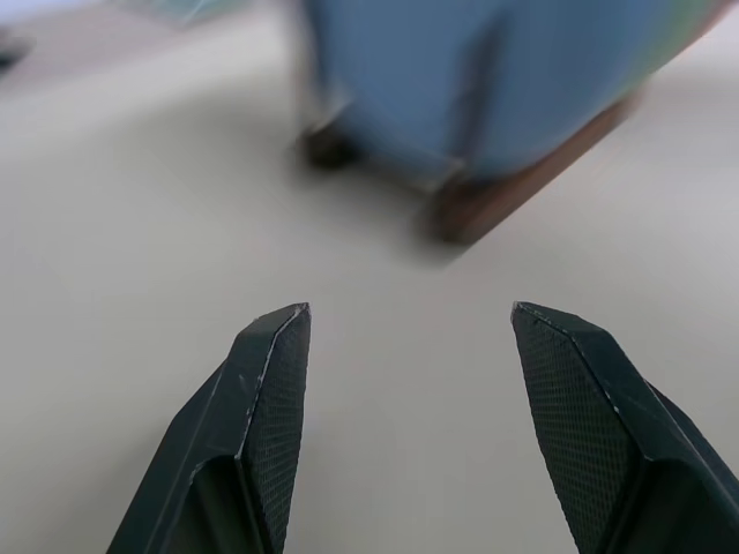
Between the spot at x=616, y=517 and the spot at x=396, y=236, the object deeper in the scene is the spot at x=396, y=236.
From the camera's viewpoint, the farther of the spot at x=598, y=338 and the spot at x=603, y=119 is the spot at x=603, y=119.
Seen from the camera, the spot at x=252, y=491 lies at a depth of 62 millimetres.
The real-world distance between the spot at x=223, y=376 and the spot at x=252, y=491 is approximately 17 millimetres.
From where the picture was taken, the spot at x=249, y=515 is about 63 millimetres away.
Seen from the camera, the spot at x=223, y=376 lies at a depth of 70 millimetres.
Between the spot at x=249, y=515 and the spot at x=603, y=119, the distance is 286 millimetres.
